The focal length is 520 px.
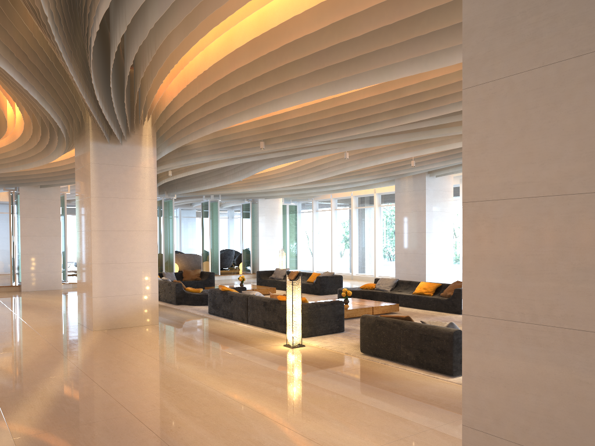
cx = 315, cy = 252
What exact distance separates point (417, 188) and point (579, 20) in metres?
13.1

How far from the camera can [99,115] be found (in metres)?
7.94

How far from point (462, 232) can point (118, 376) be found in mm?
5073

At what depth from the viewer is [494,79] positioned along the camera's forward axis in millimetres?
2691

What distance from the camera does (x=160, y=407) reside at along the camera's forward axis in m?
5.16

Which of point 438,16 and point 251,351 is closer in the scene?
point 438,16

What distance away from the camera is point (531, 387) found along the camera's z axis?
8.39ft

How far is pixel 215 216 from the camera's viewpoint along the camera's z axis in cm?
2209

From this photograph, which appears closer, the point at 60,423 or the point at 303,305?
the point at 60,423

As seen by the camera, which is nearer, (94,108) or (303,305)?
(94,108)

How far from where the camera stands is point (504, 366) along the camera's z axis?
2.68 m

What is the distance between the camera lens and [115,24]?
16.9 feet

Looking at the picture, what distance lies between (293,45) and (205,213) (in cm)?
1666

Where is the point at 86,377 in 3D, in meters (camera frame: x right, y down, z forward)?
(-2.82, 1.53, 6.35)

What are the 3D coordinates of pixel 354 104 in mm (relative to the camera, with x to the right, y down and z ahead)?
(631, -2381, 8257)

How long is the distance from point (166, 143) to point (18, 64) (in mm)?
4762

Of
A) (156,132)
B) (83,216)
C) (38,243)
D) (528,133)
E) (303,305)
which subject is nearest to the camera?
(528,133)

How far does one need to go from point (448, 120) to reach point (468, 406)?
6116 mm

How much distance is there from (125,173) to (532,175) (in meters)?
8.84

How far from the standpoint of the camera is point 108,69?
8.05m

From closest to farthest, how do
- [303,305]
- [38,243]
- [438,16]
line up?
[438,16] < [303,305] < [38,243]

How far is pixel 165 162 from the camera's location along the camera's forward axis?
12.9 m

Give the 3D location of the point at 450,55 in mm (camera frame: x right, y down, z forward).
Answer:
(1421, -2074, 5414)
